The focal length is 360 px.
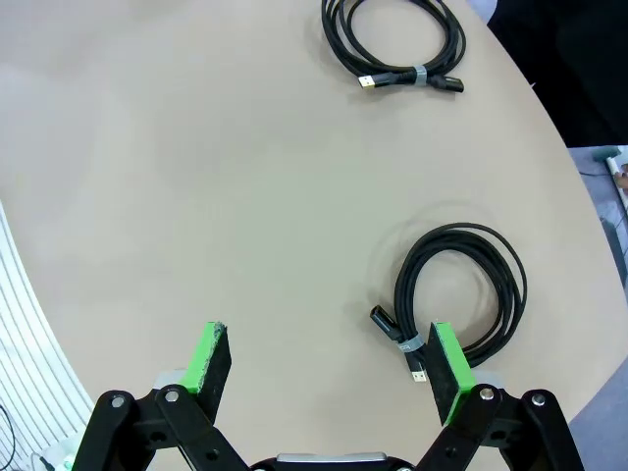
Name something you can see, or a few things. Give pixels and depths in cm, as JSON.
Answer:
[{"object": "worktop", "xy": [197, 196], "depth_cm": 30.8}]

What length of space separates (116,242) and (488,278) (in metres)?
0.364

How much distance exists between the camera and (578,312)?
327 mm

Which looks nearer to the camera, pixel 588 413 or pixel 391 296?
pixel 391 296

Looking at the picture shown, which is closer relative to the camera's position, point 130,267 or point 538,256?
point 130,267

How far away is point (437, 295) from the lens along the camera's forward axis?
0.317 meters

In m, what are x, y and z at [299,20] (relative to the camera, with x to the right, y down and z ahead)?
(-0.016, -0.235, 0.320)

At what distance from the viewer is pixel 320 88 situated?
1.043ft

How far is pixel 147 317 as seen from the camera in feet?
0.987

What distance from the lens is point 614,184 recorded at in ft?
4.299

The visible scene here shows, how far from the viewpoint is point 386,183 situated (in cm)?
31.8

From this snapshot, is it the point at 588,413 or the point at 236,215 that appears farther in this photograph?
the point at 588,413

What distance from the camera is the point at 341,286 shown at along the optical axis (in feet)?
1.025

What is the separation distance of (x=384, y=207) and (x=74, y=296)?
31.9 centimetres

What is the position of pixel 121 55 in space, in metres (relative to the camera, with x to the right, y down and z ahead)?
(-0.212, -0.206, 0.307)

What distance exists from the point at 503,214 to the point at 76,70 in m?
0.496

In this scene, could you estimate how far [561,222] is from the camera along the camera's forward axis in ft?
1.080

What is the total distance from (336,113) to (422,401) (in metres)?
0.291
